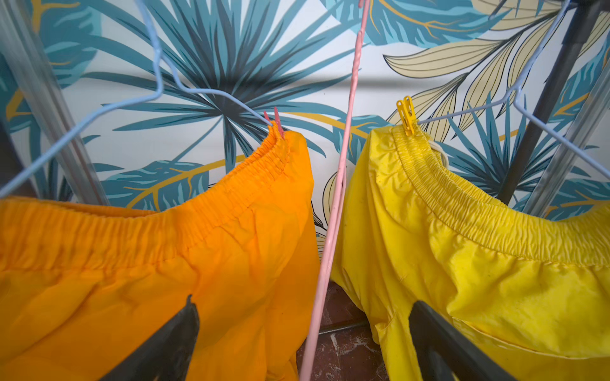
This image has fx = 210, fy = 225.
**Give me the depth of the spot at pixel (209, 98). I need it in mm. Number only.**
434

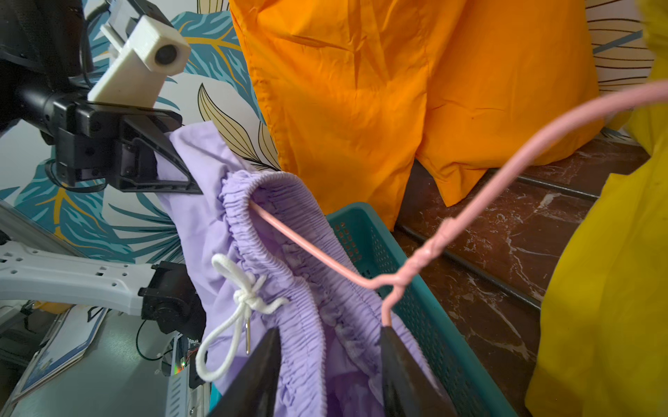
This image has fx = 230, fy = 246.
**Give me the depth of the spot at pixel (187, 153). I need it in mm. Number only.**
190

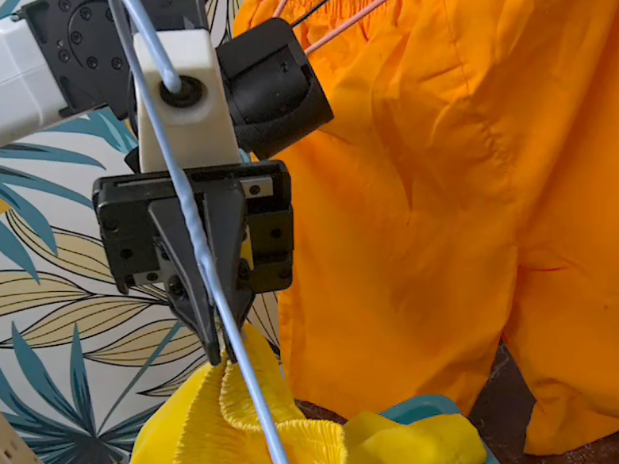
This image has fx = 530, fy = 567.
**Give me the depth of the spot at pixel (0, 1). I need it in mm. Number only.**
674

